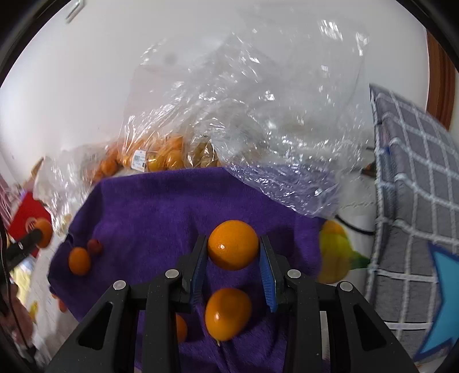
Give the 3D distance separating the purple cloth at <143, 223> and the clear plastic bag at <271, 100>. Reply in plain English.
distance from the purple cloth at <143, 223> to the clear plastic bag at <271, 100> is roughly 21.6cm
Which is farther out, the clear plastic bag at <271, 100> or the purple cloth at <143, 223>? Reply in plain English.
Between the clear plastic bag at <271, 100> and the purple cloth at <143, 223>, the more distant from the lens is the purple cloth.
